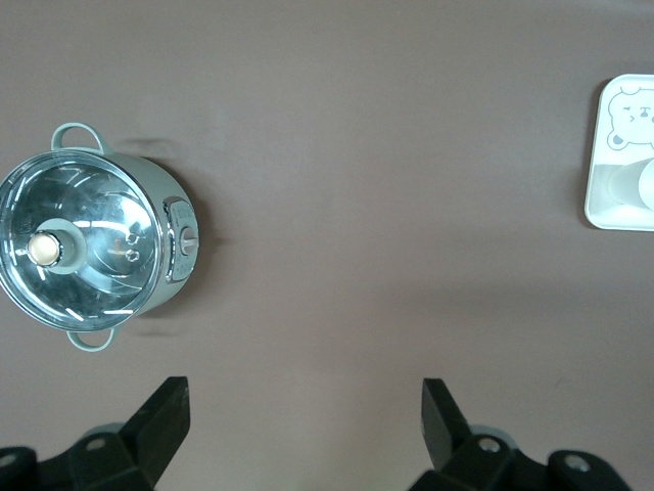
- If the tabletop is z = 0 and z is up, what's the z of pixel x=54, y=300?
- It's 11.1 cm up.
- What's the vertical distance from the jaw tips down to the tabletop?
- I'd estimate 47.2 cm.
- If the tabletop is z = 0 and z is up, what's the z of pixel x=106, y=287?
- It's 7.0 cm up.
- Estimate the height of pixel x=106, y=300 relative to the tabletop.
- It's 8.2 cm up.
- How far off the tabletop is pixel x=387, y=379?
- Its height is 0.0 cm.
